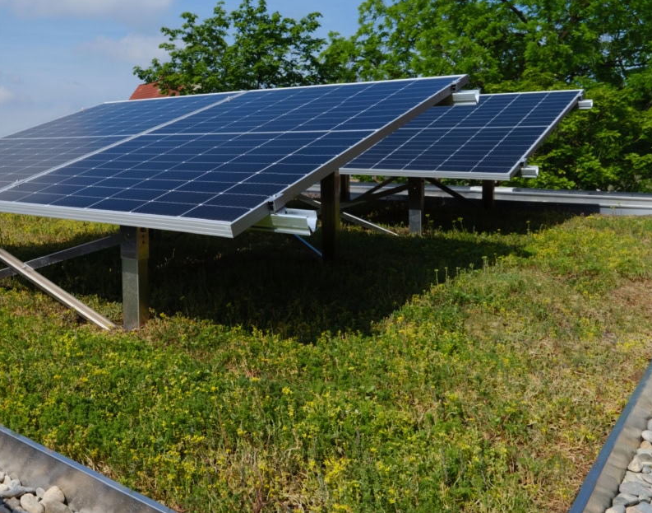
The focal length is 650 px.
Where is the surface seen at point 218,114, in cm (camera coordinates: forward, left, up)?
(1076, 177, 232)

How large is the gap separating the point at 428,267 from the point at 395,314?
256 cm

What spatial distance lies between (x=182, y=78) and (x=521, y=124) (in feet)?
64.4

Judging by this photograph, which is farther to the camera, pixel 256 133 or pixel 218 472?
pixel 256 133

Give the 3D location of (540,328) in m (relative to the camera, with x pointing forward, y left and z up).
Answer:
(7.56, -2.48, -0.83)

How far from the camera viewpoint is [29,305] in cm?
882

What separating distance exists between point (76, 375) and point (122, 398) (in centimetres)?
78

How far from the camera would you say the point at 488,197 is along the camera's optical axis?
16542mm

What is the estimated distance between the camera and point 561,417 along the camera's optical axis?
5567 millimetres

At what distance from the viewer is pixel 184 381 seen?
20.0 ft

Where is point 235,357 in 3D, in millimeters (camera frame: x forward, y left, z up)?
(6885, 950, -1063)

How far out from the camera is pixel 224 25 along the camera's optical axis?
1205 inches

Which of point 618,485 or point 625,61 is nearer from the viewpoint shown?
point 618,485

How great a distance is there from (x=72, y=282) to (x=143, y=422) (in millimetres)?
5024

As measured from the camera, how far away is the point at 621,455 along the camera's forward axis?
502cm

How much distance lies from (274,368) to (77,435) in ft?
6.68

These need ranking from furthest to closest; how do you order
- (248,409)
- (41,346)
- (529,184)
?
(529,184), (41,346), (248,409)

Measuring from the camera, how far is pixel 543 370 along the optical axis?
6.43m

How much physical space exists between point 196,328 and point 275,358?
1332 mm

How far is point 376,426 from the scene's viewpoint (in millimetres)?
5279

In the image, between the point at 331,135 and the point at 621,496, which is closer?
the point at 621,496

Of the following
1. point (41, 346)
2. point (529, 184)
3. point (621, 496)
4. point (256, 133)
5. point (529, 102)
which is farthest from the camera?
point (529, 184)

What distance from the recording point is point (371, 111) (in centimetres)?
887
